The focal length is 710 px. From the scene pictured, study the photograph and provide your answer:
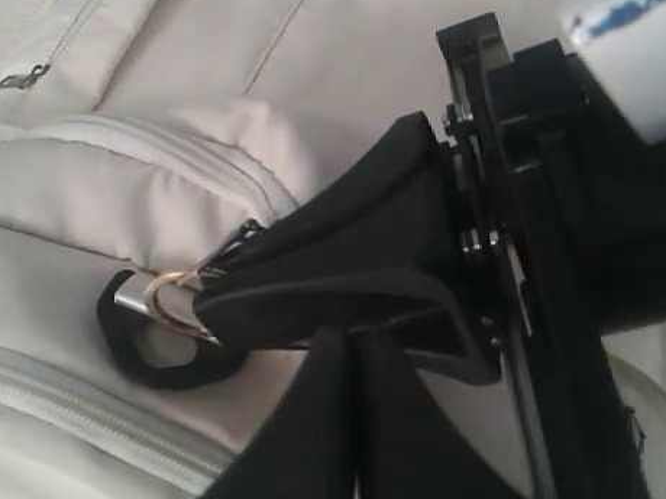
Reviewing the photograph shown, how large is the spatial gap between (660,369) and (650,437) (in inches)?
0.97

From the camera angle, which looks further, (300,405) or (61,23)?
(61,23)

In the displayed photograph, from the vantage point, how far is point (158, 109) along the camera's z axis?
345 millimetres

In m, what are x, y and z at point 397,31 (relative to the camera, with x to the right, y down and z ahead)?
(0.034, -0.114, 0.364)

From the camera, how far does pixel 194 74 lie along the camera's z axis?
0.35 metres

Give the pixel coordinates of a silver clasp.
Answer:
(138,295)

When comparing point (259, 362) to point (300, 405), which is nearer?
point (300, 405)

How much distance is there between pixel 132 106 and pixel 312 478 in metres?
0.30

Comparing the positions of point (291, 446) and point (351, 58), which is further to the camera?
point (351, 58)

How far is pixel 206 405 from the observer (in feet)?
0.72

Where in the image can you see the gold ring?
(178,313)

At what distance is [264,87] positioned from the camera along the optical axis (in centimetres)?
35.0

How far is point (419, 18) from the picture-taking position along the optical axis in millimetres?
367

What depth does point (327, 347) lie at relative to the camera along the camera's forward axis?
0.350ft

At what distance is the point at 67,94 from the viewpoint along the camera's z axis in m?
0.35

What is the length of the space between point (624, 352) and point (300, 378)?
199 millimetres

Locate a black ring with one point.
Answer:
(157,350)

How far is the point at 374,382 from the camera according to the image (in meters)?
0.10

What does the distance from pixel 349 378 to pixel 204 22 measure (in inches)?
12.01

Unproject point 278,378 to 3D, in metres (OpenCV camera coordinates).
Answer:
(-0.017, 0.040, 0.226)
